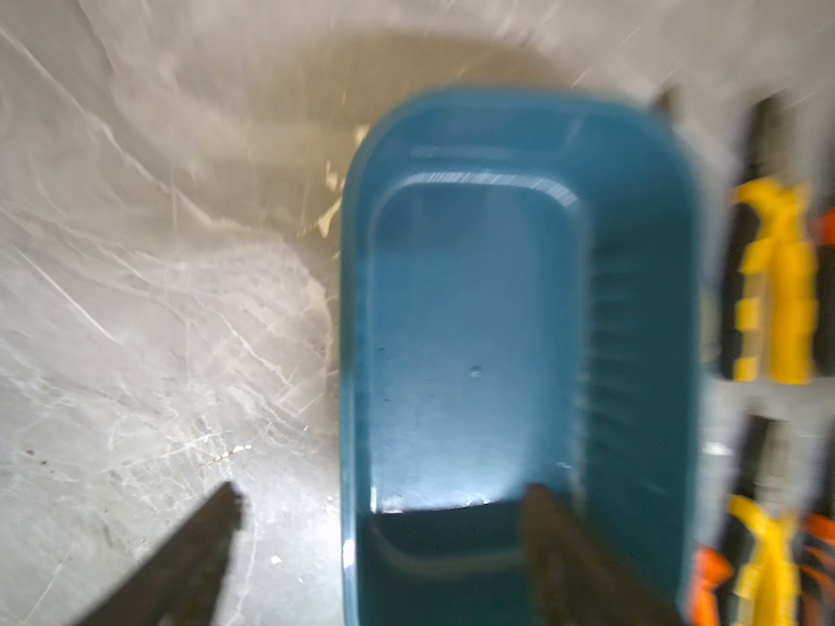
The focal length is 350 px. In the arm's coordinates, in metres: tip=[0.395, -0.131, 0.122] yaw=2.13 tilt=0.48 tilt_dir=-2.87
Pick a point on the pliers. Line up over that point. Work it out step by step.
Pliers: pixel (769, 252)
Going straight down, the gripper lands at: (348, 395)
Error right in the image ≈ 0.276 m
Error up in the image ≈ 0.081 m
Image right, in the arm's axes = (cos(yaw), sin(yaw)) = (cos(2.13), sin(2.13)) = (-0.531, 0.848)
Image up, in the arm's axes = (-sin(yaw), cos(yaw)) = (-0.848, -0.531)
Move = error right · image right + error up · image up = 0.276 · (-0.531, 0.848) + 0.081 · (-0.848, -0.531) = (-0.215, 0.191) m
Goal = tip + move = (0.395, -0.131) + (-0.215, 0.191) = (0.180, 0.060) m
Distance to move = √((-0.215)² + 0.191²) = 0.288 m
Lined up before the move (within 0.02 m)? 0.288 ≥ 0.02, so no
